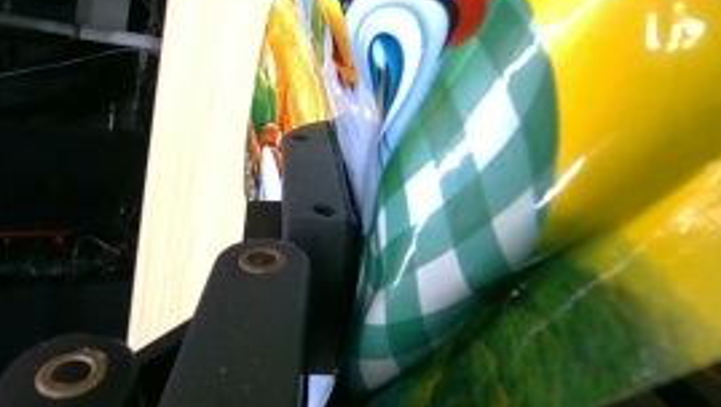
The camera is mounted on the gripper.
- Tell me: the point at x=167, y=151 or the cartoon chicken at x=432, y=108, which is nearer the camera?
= cartoon chicken at x=432, y=108
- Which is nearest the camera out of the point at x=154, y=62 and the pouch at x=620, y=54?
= pouch at x=620, y=54
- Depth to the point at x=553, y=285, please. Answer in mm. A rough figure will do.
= 58
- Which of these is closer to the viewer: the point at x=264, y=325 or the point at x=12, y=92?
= point at x=264, y=325
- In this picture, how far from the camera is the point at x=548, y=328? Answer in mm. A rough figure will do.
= 58
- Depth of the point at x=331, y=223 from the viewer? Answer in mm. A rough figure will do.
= 83
